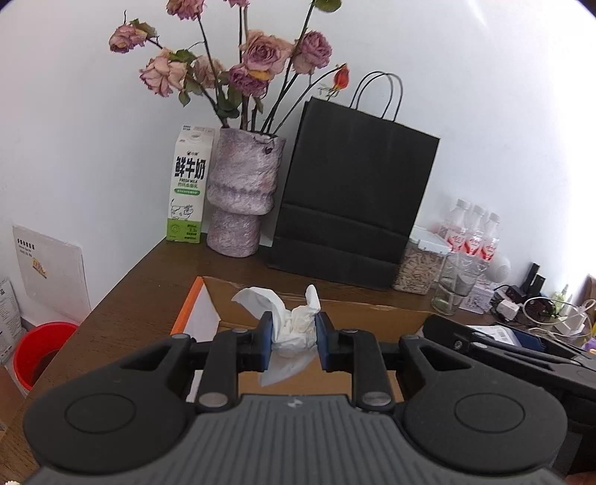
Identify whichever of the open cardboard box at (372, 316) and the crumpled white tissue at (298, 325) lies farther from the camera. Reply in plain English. That's the open cardboard box.
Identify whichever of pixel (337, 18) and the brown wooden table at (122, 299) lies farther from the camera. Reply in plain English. That's pixel (337, 18).
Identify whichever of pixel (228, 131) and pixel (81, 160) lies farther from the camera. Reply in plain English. That's pixel (81, 160).
